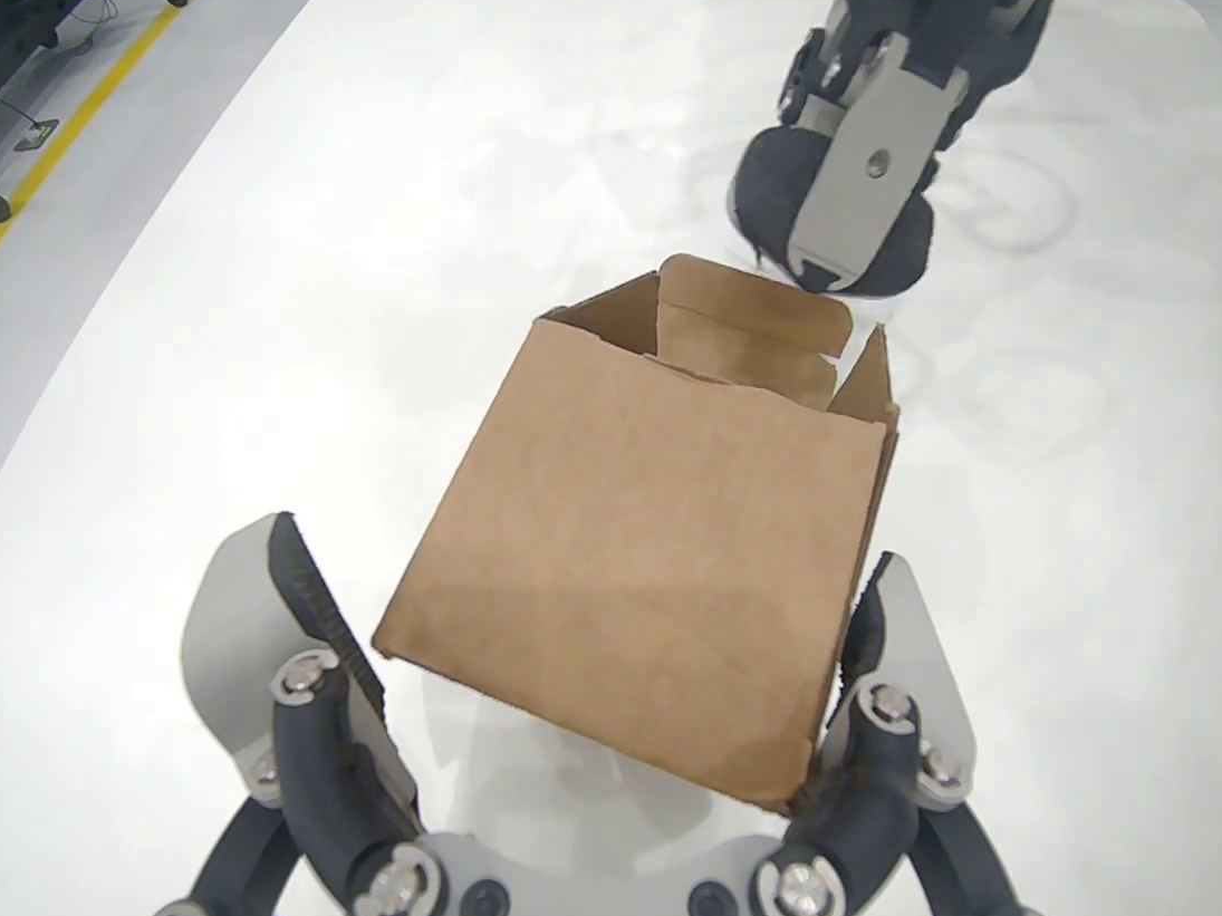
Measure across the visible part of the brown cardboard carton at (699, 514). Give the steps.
Physical size ≈ 8.1 cm
Edges: (481, 425), (856, 579)
Apparent size = √((856 − 481)² + (579 − 425)²) = 405 px
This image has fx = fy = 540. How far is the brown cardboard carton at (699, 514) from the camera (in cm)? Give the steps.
Depth = focal length × physical size ÷ apparent size = 540 × 8.1 ÷ 405 = 10.8 cm
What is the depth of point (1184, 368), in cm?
20.8
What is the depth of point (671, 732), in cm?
8.9
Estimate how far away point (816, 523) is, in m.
0.10
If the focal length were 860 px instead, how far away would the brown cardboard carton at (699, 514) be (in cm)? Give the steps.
Depth = focal length × physical size ÷ apparent size = 860 × 8.1 ÷ 405 = 17.2 cm
